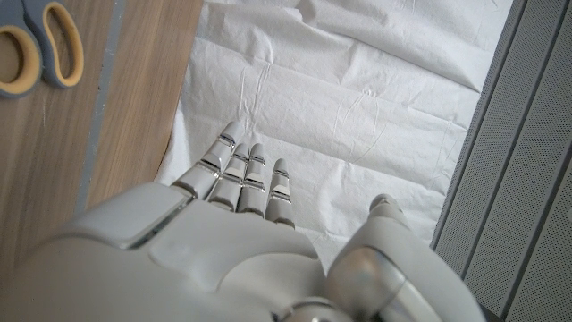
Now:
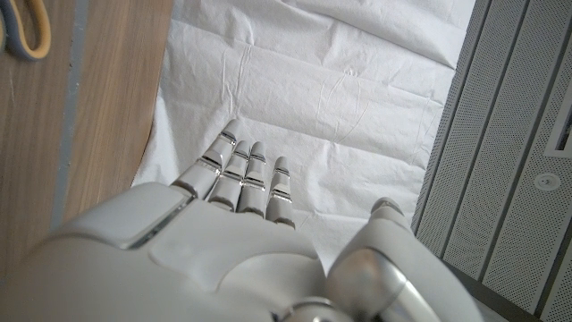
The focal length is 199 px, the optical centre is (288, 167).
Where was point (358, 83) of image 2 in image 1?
[377, 104]
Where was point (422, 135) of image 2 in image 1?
[442, 159]
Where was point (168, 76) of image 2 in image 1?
[189, 91]
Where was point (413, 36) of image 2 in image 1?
[436, 58]
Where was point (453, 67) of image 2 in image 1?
[478, 90]
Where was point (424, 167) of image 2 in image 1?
[444, 193]
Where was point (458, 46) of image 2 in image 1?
[484, 69]
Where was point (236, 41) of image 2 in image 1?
[256, 59]
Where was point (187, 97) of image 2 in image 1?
[205, 112]
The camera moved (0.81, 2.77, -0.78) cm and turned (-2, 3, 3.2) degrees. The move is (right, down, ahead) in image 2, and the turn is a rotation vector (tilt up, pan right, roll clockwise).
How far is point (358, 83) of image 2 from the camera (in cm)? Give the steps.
Match in image 1: (377, 104)
Lens distortion: small, but non-square pixels can throw off triangulation
Depth by eye ≈ 61.9 cm
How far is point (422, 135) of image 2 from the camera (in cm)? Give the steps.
Match in image 1: (442, 159)
Lens distortion: small
Corrected for the turn = (442, 159) rotated by (2, -3, -3.2) degrees = (426, 144)
Shift in y = 144 − 135 = 9 px, too small to triangulate
Depth by eye ≈ 69.2 cm
